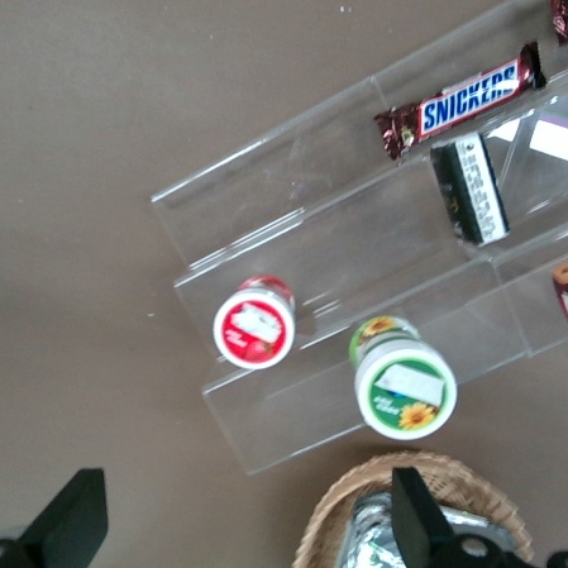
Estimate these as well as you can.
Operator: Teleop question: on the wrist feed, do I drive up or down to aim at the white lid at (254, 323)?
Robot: up
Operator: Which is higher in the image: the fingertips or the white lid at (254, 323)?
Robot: the white lid at (254, 323)
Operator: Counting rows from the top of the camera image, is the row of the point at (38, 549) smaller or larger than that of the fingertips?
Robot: larger
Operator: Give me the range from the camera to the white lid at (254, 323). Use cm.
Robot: 33.0 cm
